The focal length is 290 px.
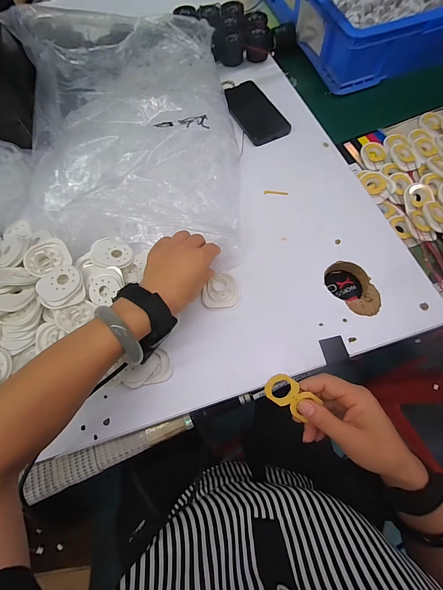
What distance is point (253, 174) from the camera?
0.513 m

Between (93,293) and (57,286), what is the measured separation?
4.7 cm

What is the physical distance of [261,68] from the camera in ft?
2.084

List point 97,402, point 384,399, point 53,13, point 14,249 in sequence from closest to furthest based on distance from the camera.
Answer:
point 97,402 → point 14,249 → point 53,13 → point 384,399

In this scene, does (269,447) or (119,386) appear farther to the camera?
(269,447)

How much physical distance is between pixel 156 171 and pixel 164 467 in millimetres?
448

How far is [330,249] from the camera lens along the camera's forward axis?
1.446 ft

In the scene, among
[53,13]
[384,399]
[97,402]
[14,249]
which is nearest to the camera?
[97,402]

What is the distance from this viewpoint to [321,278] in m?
0.421

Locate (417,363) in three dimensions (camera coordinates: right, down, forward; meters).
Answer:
(0.574, 0.202, 0.861)

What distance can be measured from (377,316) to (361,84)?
0.550 meters

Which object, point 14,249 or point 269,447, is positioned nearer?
point 14,249

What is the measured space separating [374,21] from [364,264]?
679mm

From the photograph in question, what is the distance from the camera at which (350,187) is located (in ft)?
1.601

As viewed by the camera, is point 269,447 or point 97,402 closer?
point 97,402

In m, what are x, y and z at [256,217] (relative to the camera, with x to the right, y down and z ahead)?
(0.057, -0.125, 0.473)

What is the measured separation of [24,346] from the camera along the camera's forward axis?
1.289ft

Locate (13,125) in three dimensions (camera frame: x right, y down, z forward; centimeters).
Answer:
(-33.7, -27.5, 47.1)

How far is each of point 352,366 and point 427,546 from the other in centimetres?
74.3

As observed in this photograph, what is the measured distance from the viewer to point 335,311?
0.403 metres

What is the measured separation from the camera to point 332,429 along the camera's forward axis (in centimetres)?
29.9

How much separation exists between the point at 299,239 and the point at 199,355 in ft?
0.758

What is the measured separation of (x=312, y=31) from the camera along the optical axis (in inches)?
25.61
